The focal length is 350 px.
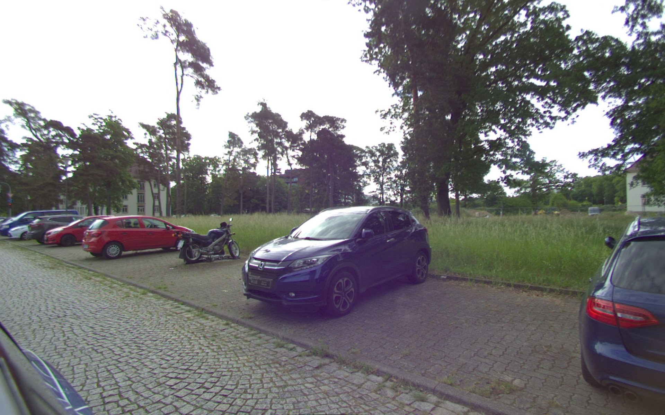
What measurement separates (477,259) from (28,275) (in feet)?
36.9

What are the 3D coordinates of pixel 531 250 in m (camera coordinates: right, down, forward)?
(4.70, 0.98, 7.94)

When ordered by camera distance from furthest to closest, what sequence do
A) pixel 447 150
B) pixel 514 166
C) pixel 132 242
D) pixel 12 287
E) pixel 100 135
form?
pixel 100 135 > pixel 514 166 > pixel 447 150 > pixel 132 242 > pixel 12 287

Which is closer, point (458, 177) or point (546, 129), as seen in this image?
point (458, 177)

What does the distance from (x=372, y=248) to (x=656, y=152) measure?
48.3 metres

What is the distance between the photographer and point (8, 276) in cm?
876

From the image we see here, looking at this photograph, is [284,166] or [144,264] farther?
[284,166]

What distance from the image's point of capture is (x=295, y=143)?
200ft

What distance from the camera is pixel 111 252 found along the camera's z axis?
11858 mm

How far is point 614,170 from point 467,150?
581 inches

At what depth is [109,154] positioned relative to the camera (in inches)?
2235

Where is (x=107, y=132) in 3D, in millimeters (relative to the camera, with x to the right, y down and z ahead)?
(-43199, -14052, 67795)

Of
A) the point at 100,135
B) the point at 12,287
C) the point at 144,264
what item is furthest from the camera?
the point at 100,135

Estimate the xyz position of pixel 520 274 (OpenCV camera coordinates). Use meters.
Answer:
(3.91, 1.33, 6.99)

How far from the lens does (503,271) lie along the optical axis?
7.07 meters

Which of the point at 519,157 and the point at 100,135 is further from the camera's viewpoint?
the point at 100,135

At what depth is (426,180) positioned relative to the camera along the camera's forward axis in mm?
24052

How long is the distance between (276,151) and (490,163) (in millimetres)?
39813

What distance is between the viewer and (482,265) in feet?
24.8

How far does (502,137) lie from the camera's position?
27.4 metres

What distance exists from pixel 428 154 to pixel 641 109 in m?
11.1

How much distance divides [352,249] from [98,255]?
34.3 ft

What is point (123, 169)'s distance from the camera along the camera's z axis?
59.0 meters
